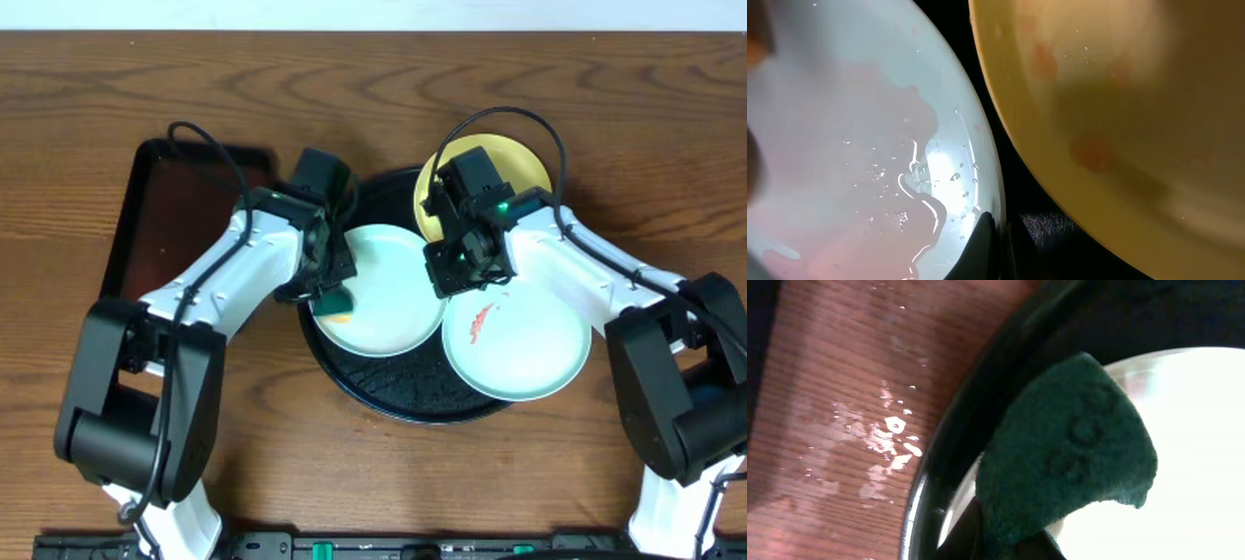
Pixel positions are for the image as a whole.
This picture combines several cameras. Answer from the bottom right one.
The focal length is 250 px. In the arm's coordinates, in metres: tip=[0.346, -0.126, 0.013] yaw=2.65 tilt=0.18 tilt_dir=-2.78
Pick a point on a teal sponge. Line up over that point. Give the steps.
Teal sponge: pixel (1066, 451)
Where the gripper would land: (989, 477)
Gap right in the image ≈ 0.019 m
Gap up in the image ≈ 0.030 m
Image right, in the arm's axes = (cos(yaw), sin(yaw)) = (cos(2.65), sin(2.65)) = (-0.882, 0.472)
Image up, in the arm's axes = (-sin(yaw), cos(yaw)) = (-0.472, -0.882)
Move = gap right * image right + gap up * image up = 0.019 * (-0.882, 0.472) + 0.030 * (-0.472, -0.882) = (-0.031, -0.017) m
New position = tip + move = (0.346, -0.126) + (-0.031, -0.017) = (0.315, -0.143) m
Distance to move = sqrt((-0.031)^2 + (-0.017)^2) = 0.035 m
Lined up before the move (within 0.02 m)? 0.035 >= 0.02, so no
